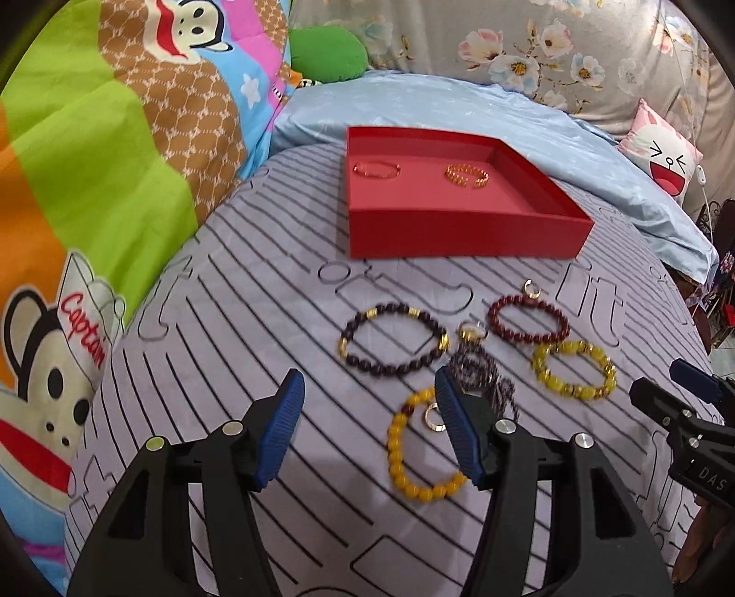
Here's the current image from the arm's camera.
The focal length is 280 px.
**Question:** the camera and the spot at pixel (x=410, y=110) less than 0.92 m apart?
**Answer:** Yes.

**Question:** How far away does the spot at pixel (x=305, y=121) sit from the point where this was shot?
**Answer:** About 0.410 m.

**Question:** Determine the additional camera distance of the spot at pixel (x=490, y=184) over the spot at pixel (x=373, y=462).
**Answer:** About 0.205 m.

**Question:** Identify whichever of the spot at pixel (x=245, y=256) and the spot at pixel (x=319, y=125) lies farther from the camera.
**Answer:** The spot at pixel (x=319, y=125).

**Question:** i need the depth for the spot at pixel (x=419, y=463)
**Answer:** About 0.134 m.

